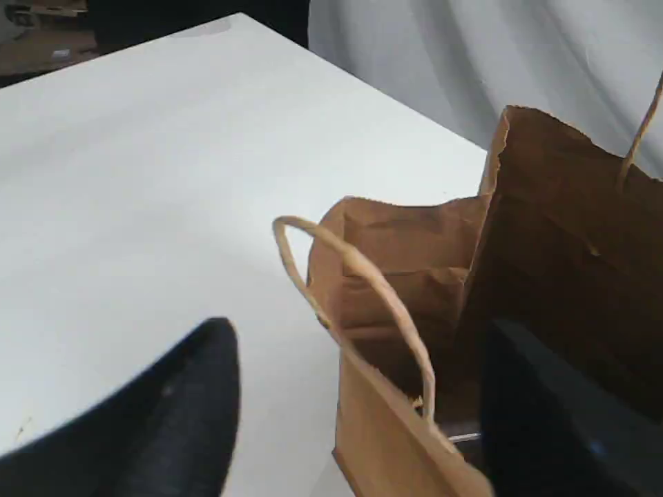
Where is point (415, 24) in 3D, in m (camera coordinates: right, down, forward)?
(0.126, -0.337, 0.925)

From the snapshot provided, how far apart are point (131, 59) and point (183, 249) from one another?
1.340 feet

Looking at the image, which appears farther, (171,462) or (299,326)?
(299,326)

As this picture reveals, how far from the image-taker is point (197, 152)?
29.21 inches

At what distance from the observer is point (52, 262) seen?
623 millimetres

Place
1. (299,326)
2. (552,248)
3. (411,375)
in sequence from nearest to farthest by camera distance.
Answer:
(552,248) → (411,375) → (299,326)

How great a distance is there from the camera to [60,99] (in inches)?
32.67

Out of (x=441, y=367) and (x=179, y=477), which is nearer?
(x=179, y=477)

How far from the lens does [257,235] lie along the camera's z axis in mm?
641

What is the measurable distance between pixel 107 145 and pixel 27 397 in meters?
0.34

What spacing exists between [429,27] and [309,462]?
0.67 meters

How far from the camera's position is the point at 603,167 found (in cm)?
32.5

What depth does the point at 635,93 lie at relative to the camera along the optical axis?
72.2cm

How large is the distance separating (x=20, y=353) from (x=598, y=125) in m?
0.68

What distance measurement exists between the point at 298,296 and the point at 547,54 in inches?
18.40

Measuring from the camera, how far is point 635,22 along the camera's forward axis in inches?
27.00

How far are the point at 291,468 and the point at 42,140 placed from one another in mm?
519

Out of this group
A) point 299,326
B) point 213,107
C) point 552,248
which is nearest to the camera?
point 552,248

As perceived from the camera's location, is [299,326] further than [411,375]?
Yes

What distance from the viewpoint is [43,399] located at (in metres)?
0.52

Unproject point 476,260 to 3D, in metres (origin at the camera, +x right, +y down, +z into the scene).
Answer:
(0.091, 0.008, 0.393)

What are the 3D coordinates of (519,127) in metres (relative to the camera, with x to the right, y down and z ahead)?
(0.107, -0.069, 0.351)

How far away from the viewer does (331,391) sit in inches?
20.12
